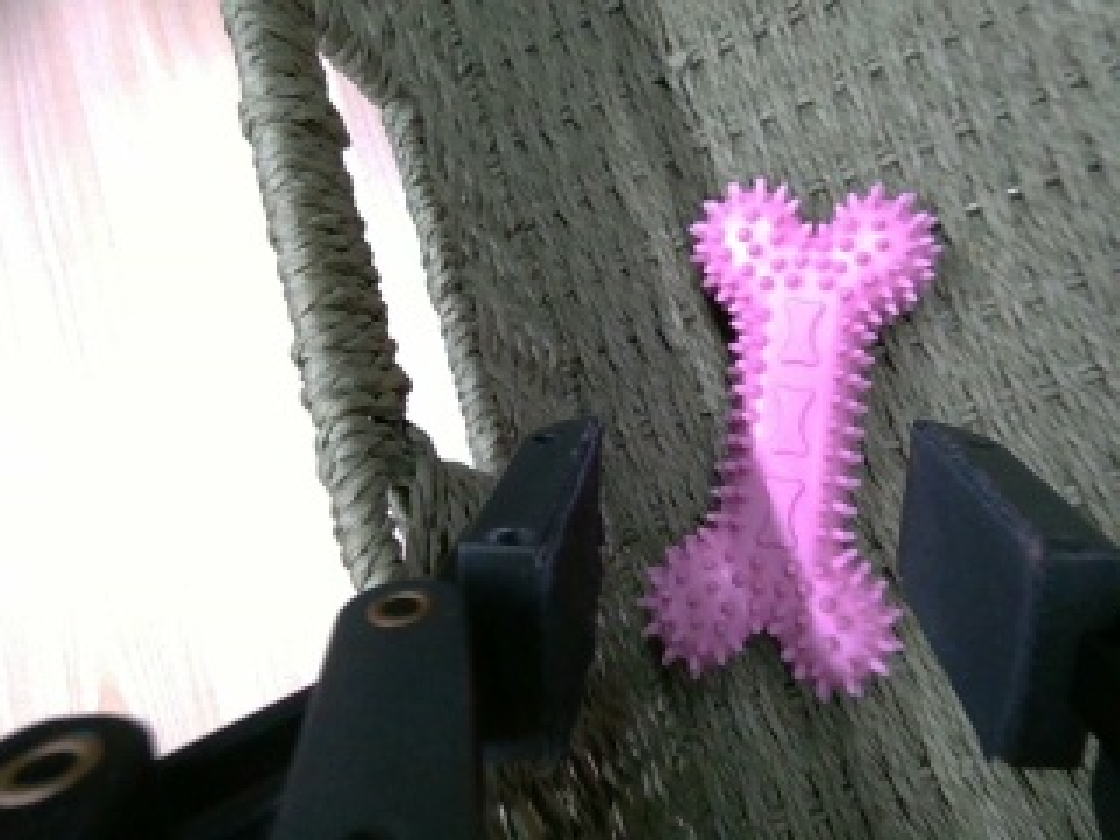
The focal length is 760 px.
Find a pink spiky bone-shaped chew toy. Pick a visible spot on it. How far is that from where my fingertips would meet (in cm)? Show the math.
Where the fingertips would meet: pixel (738, 464), depth ≈ 11.2 cm
Pink spiky bone-shaped chew toy: pixel (810, 285), depth ≈ 17.5 cm
Ahead = object depth − fingertip depth = 17.5 − 11.2 = 6.3 cm
Right of the fingertips ≈ 2.2 cm
Down from the fingertips ≈ -3.7 cm
Distance = √(ahead² + right² + down²) = √(6.3² + 2.2² + (-3.7)²) = 7.6 cm
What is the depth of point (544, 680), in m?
0.074
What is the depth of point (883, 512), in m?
0.192
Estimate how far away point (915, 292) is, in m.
0.183
